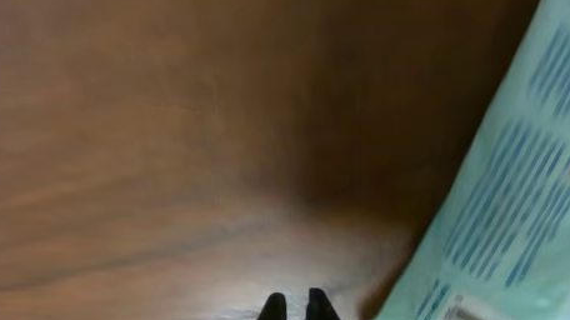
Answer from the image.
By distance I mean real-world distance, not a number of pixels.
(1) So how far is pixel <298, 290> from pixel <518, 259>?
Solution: ~73 millimeters
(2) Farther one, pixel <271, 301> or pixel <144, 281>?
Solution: Pixel <144, 281>
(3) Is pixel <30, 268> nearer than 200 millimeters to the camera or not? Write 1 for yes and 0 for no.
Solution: 1
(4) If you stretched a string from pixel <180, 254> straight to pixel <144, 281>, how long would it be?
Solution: ~18 millimeters
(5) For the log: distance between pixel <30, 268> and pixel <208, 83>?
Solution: ~101 millimeters
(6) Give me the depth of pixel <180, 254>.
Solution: ~146 millimeters
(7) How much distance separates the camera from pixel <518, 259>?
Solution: ~127 millimeters
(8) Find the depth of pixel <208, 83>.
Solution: ~142 millimeters
